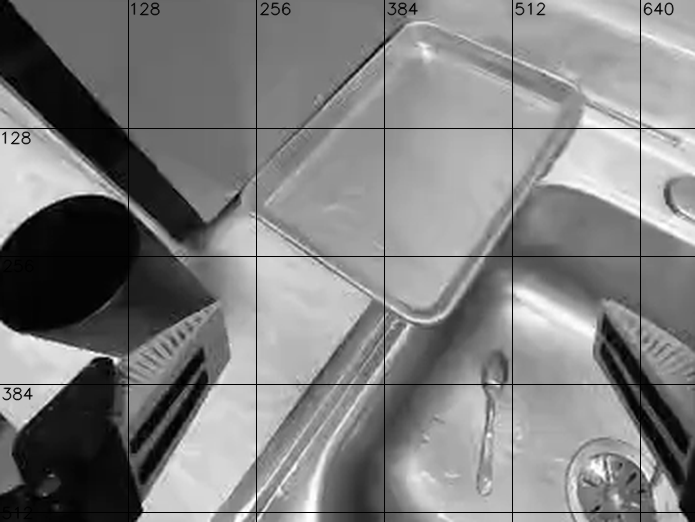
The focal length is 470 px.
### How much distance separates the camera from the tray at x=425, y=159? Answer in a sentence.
In camera coordinates, the tray at x=425, y=159 has a depth of 49.0 cm.

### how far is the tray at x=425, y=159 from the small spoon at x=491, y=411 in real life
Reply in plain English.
Straight-line distance, the small spoon at x=491, y=411 to the tray at x=425, y=159: 32.3 cm.

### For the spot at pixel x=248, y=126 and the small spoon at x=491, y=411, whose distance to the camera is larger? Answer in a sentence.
Given the spot at pixel x=248, y=126 and the small spoon at x=491, y=411, the farther one from the lens is the small spoon at x=491, y=411.

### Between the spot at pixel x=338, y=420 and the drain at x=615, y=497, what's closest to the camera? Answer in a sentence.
Measured from the camera, the closer of the spot at pixel x=338, y=420 and the drain at x=615, y=497 is the spot at pixel x=338, y=420.

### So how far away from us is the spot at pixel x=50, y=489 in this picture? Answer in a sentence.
The z-distance from the camera to the spot at pixel x=50, y=489 is 11.7 cm.

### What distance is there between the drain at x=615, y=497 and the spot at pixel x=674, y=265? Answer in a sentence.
Measured point to point, the drain at x=615, y=497 and the spot at pixel x=674, y=265 are 28.2 cm apart.

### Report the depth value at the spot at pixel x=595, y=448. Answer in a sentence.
The distance from the camera to the spot at pixel x=595, y=448 comes out to 55.9 cm.

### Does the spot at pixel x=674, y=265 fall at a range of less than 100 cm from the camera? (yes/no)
Yes.

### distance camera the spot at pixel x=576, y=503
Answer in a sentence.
The spot at pixel x=576, y=503 lies at roughly 54.5 cm from the camera.

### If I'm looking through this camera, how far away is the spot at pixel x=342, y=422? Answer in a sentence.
Along the camera's viewing axis, the spot at pixel x=342, y=422 is 41.0 cm out.

